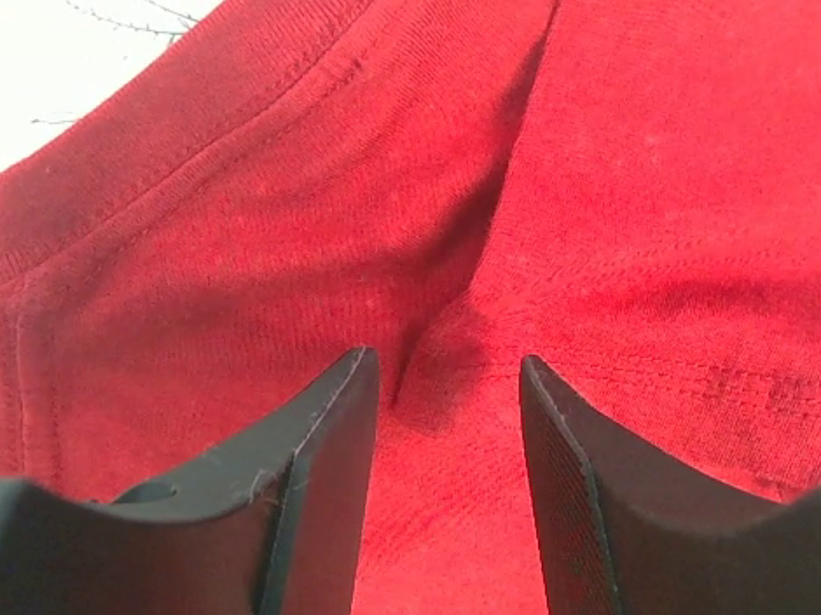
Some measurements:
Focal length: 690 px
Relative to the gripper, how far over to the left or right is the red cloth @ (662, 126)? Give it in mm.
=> Right: 50 mm
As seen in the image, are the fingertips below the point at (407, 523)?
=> No
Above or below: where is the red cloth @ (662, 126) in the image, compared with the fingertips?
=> Above
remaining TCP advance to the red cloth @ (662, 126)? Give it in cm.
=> 4.6 cm
